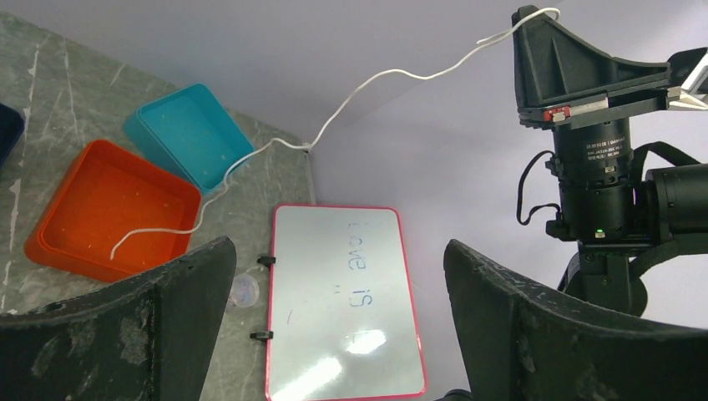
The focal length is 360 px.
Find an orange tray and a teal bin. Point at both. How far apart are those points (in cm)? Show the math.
Orange tray: at (116, 196), depth ≈ 57.5 cm
Teal bin: at (185, 134), depth ≈ 72.5 cm
Difference in the image plane ≈ 13.6 cm
Depth difference = 72.5 - 57.5 = 15.0 cm
Total distance = √(difference in the image plane² + depth difference²) = √(13.6² + 15.0²) = 20.2 cm
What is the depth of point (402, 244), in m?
0.840
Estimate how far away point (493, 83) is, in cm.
79.4
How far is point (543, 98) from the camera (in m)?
0.292
